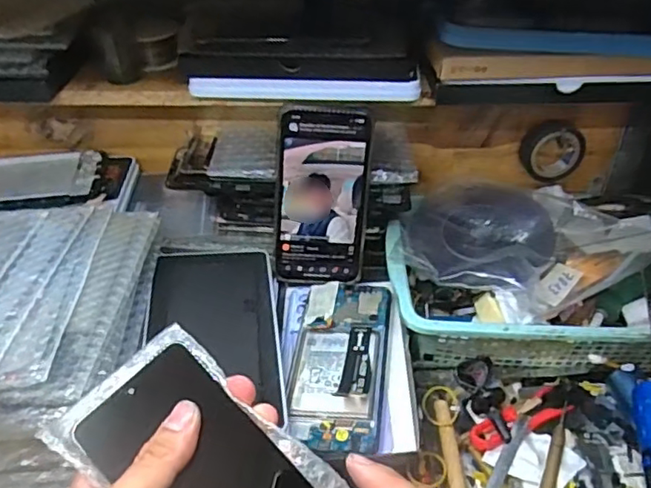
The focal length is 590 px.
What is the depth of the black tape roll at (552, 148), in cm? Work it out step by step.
Edge pixels: (518, 151), (585, 151)
Actual size ≈ 6.3 cm
Size in the image = 585 - 518 = 67 px
Depth = focal length * actual size / size in the image = 590 * 6.3 / 67 = 55.5 cm
